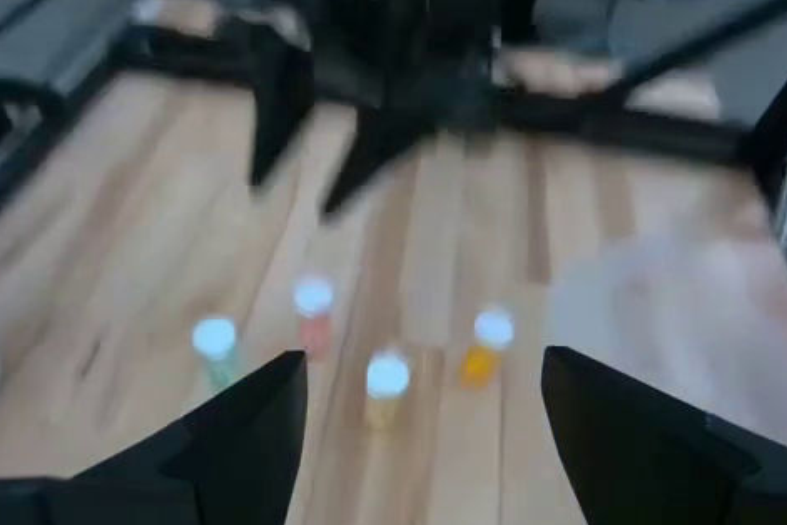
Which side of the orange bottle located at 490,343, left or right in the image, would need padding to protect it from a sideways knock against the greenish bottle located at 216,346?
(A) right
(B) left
(B)

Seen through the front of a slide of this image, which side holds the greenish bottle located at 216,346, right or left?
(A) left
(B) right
(A)

